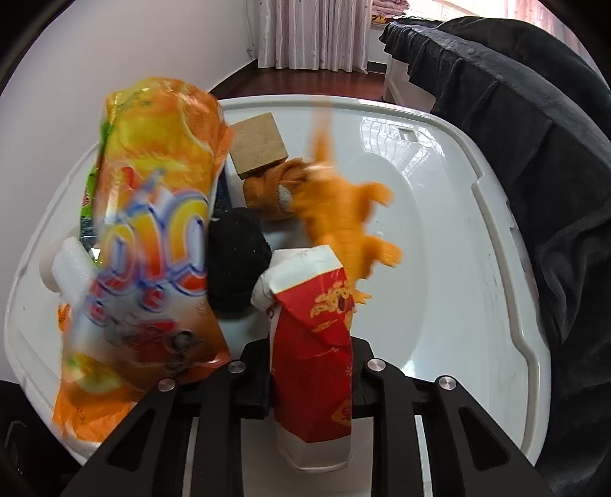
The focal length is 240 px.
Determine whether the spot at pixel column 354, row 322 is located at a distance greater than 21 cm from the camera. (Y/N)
N
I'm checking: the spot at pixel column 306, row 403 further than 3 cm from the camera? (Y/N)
Y
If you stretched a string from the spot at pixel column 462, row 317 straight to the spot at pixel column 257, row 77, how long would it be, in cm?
roughly 186.8 cm
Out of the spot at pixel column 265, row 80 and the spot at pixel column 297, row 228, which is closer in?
the spot at pixel column 297, row 228
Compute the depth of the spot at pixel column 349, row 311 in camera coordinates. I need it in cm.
roughly 7.3 cm
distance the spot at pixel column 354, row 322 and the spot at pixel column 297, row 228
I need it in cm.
roughly 7.3 cm
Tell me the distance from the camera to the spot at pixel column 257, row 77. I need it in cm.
roughly 127.3 cm
